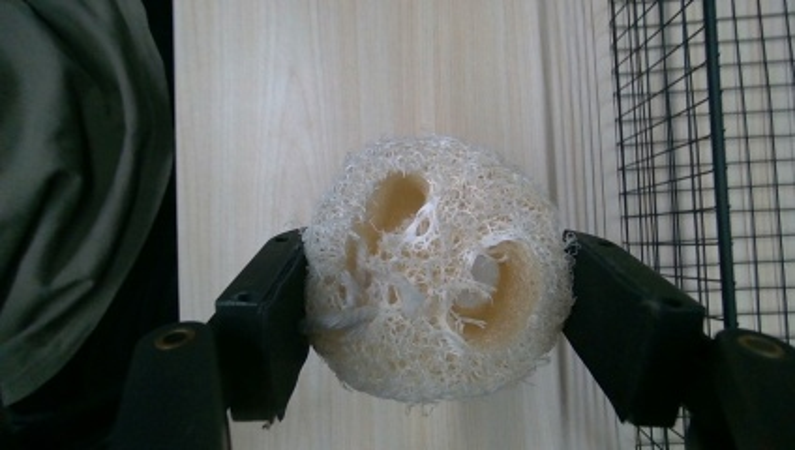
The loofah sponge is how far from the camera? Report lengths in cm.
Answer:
About 7.3 cm.
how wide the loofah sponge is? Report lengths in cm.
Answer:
Somewhere near 5.0 cm.
